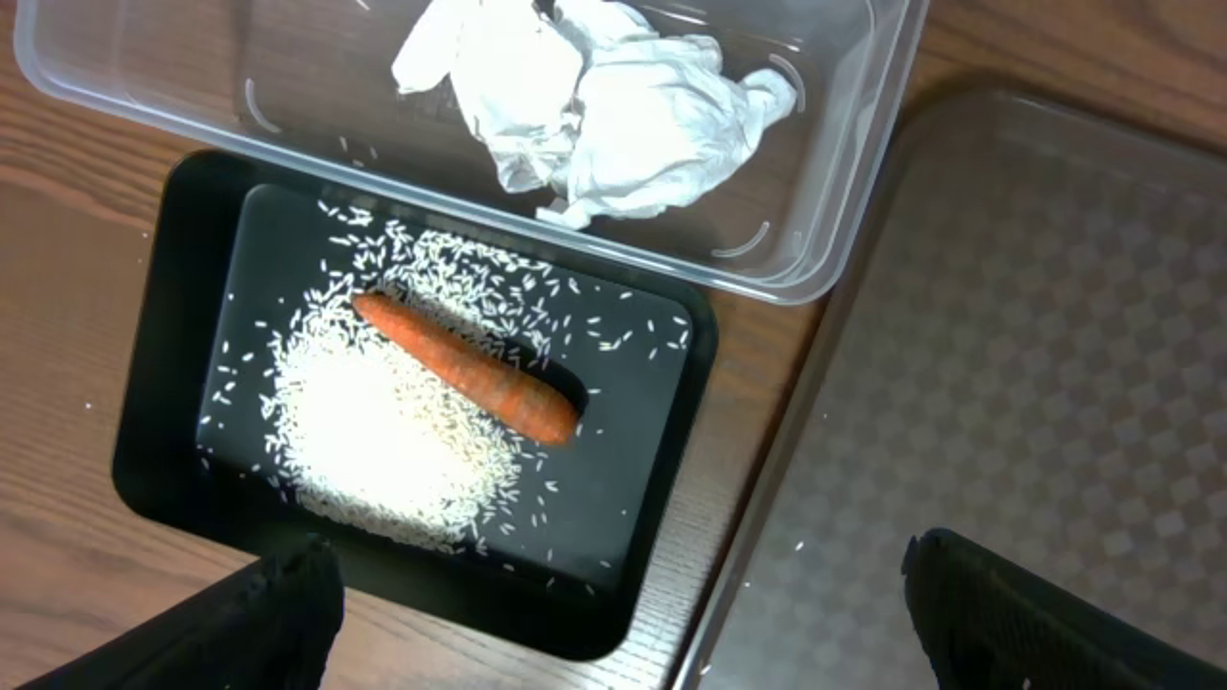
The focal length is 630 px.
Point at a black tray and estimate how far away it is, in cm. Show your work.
Position in the image: (244, 229)
Endpoints: (140, 325), (671, 484)
Apparent size = sqrt((671 - 140)^2 + (484 - 325)^2) = 554 px
True size ≈ 27.8 cm
Distance = focal length * true size / apparent size = 630 * 27.8 / 554 = 31.6 cm
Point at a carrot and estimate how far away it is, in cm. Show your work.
Position in the image: (509, 393)
Endpoints: (356, 309), (571, 430)
Apparent size = sqrt((571 - 356)^2 + (430 - 309)^2) = 247 px
True size ≈ 12.8 cm
Distance = focal length * true size / apparent size = 630 * 12.8 / 247 = 32.6 cm
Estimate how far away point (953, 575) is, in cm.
8.4
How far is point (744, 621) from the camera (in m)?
0.326
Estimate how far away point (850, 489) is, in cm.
31.5
